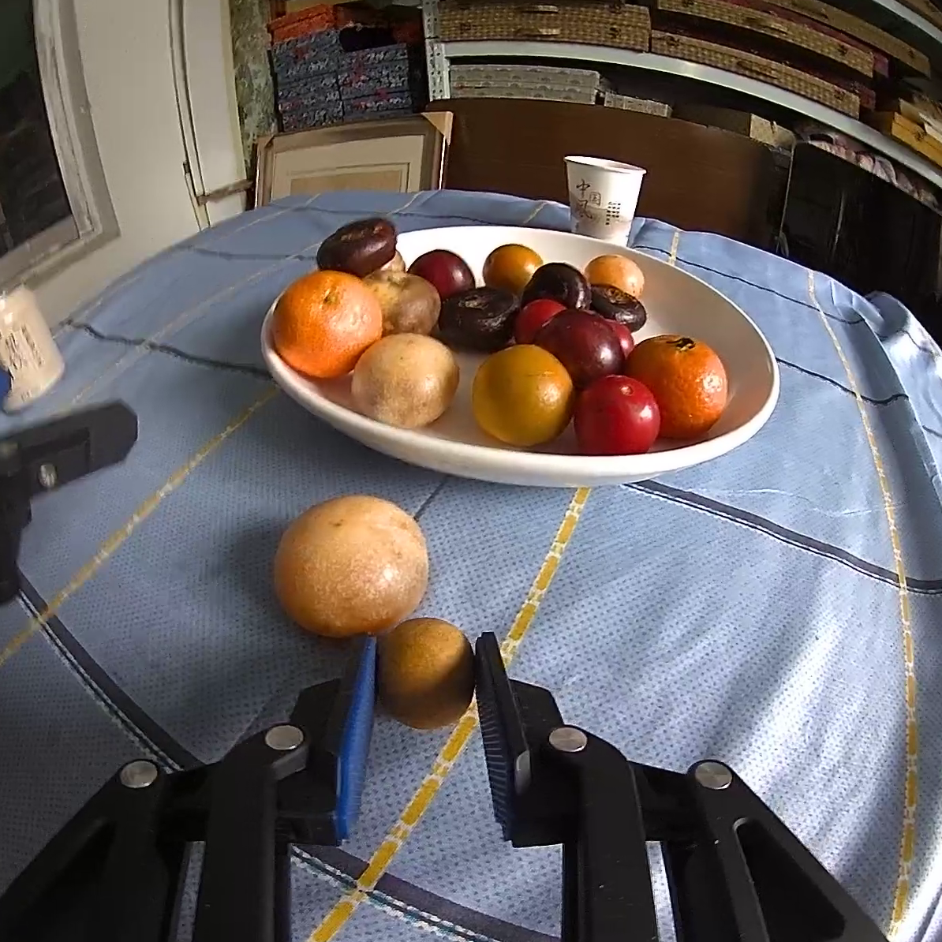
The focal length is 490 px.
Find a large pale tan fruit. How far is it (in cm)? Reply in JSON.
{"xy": [349, 567], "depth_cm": 12.9}
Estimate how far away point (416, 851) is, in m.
0.104
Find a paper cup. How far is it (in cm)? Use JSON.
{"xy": [605, 197], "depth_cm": 32.9}
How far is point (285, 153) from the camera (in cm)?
113.4
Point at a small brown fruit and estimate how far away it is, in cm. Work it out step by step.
Pixel: (425, 672)
Edge pixels: (424, 617), (427, 729)
Apparent size = sqrt((427 - 424)**2 + (729 - 617)**2) = 112 px
Actual size ~ 2.8 cm
Depth = focal length * actual size / apparent size = 490 * 2.8 / 112 = 12.2 cm
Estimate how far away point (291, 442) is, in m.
0.207
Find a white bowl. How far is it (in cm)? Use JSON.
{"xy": [752, 413], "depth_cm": 15.3}
